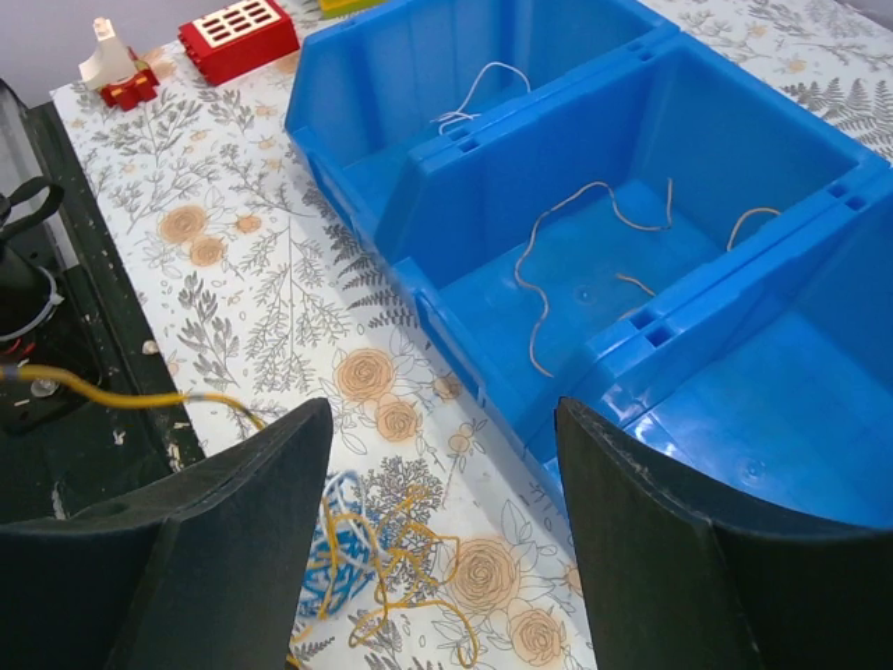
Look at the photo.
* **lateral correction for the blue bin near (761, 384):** 0.201 m to the right
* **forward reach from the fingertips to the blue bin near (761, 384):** 0.121 m
